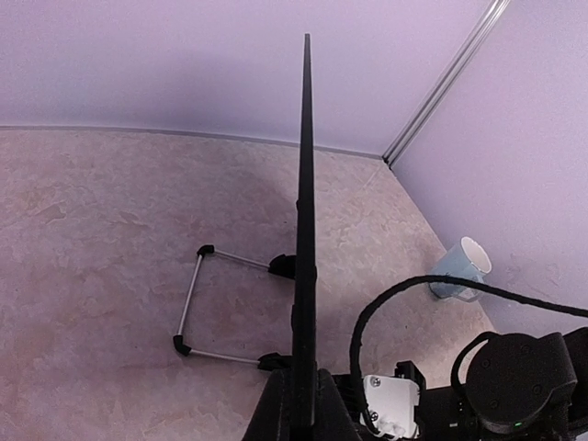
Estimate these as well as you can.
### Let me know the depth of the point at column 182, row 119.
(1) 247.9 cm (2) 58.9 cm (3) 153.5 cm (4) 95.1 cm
(2)

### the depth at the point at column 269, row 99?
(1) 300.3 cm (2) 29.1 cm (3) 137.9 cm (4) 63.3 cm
(4)

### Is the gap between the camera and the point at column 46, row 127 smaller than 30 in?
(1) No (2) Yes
(2)

